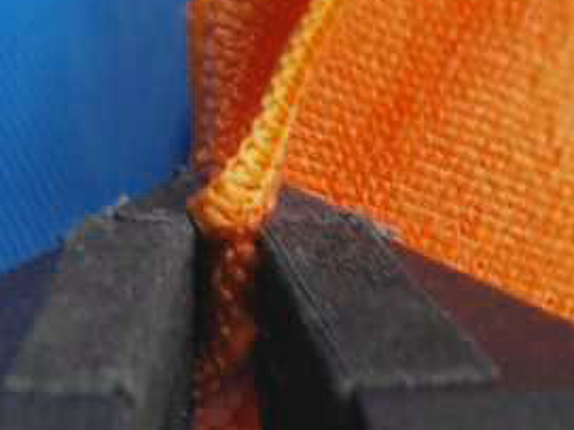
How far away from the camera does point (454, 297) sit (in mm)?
102

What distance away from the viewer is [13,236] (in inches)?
6.69

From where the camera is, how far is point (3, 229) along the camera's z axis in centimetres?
17.0

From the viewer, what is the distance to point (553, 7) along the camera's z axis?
6.96 inches

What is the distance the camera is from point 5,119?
17.5 cm

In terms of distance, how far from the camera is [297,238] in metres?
0.12

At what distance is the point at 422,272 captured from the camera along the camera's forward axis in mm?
108

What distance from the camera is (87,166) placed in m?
0.17

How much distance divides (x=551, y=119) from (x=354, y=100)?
0.03 meters

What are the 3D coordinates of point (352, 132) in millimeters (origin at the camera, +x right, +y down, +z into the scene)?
(8, -10, 171)

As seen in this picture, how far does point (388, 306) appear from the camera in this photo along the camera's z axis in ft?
0.33

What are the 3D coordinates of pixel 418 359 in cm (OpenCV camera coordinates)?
(0.8, 0.9, 8.9)

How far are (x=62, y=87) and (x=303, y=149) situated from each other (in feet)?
0.11

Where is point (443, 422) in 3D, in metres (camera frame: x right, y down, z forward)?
(0.009, 0.012, 0.077)
